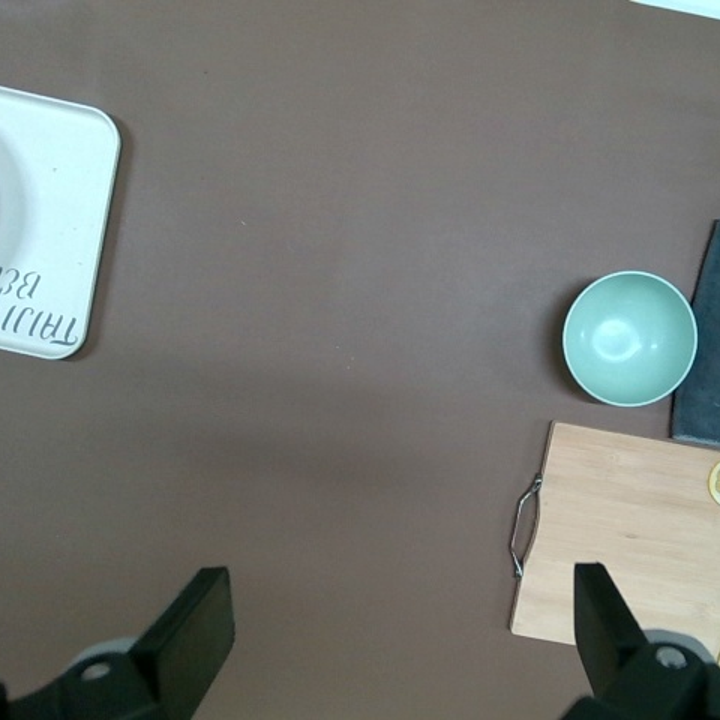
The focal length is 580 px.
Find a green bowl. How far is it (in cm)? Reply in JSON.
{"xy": [630, 336], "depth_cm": 60.7}
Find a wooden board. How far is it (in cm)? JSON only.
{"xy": [642, 540], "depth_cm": 62.2}
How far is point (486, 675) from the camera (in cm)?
63.8
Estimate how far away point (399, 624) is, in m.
0.634
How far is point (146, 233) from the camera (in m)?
0.607
